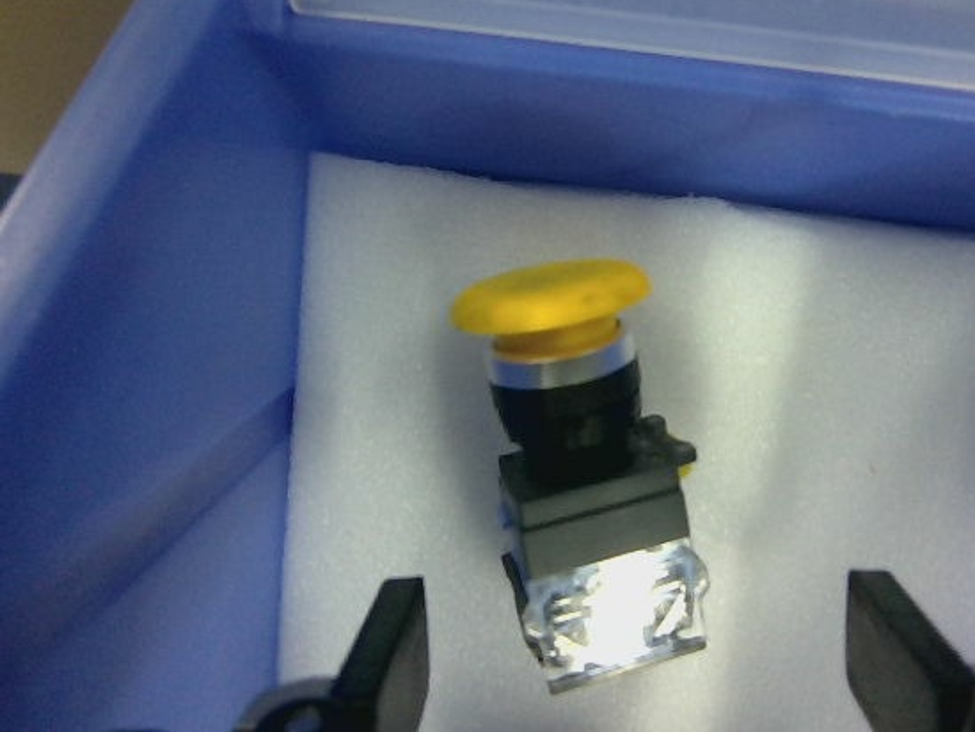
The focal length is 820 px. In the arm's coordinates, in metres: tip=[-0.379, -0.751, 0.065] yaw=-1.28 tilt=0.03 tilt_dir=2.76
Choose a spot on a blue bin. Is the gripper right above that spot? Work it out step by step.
Blue bin: at (503, 39)
Spot straight below the gripper: (632, 594)
Offset right in the picture ≈ -0.021 m
Offset up in the picture ≈ 0.107 m
Picture right, in the arm's axes = (cos(yaw), sin(yaw)) = (cos(-1.28), sin(-1.28)) = (0.287, -0.958)
Picture up, in the arm's axes = (-sin(yaw), cos(yaw)) = (0.958, 0.287)
Move = offset right × picture right + offset up × picture up = -0.021 × (0.287, -0.958) + 0.107 × (0.958, 0.287) = (0.096, 0.051) m
Goal = tip + move = (-0.379, -0.751) + (0.096, 0.051) = (-0.283, -0.700) m
Distance to move = √(0.096² + 0.051²) = 0.109 m
Lined up (within 0.02 m)? 0.109 ≥ 0.02, so no
